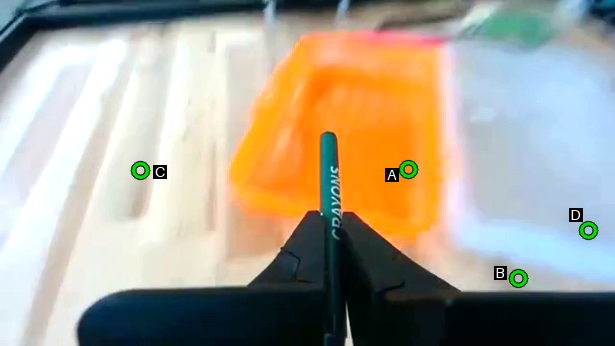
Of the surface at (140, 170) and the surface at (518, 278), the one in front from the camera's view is the surface at (518, 278).
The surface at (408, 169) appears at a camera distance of 24.2 centimetres.
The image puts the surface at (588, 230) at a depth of 21.4 centimetres.
